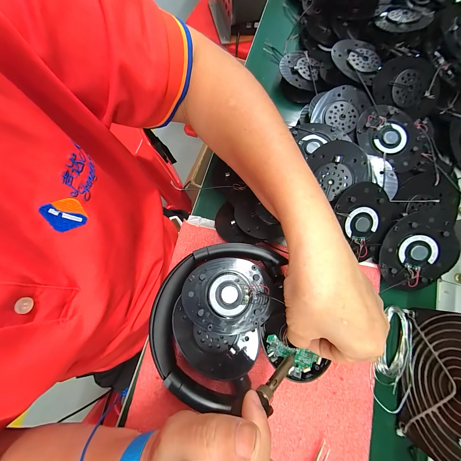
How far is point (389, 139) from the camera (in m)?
0.257
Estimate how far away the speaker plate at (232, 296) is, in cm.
21.1
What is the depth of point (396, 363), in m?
0.214
